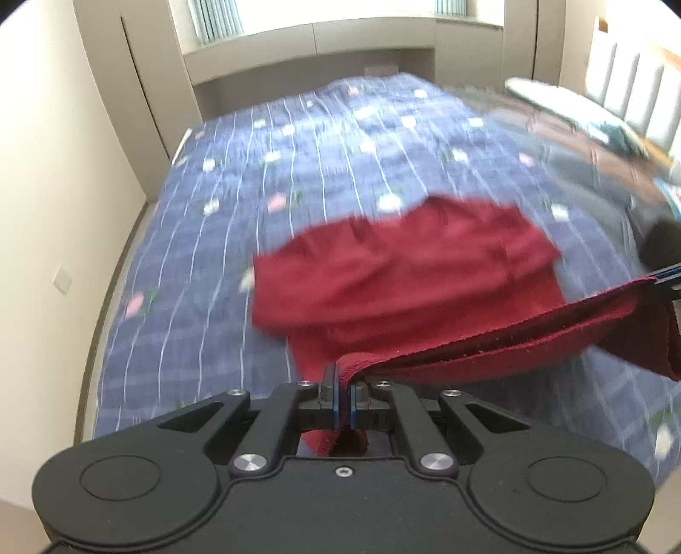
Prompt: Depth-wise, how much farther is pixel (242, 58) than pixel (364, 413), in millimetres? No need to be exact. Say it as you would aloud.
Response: one thousand one hundred eighty-nine millimetres

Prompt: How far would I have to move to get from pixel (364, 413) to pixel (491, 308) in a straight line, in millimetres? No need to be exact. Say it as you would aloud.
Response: three hundred seventy-four millimetres

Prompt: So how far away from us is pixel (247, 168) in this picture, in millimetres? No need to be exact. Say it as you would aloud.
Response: seven hundred seventy millimetres

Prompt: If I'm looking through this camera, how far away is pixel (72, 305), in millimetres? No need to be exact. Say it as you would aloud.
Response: one thousand eight millimetres

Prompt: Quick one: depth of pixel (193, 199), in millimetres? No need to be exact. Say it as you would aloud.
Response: seven hundred eight millimetres

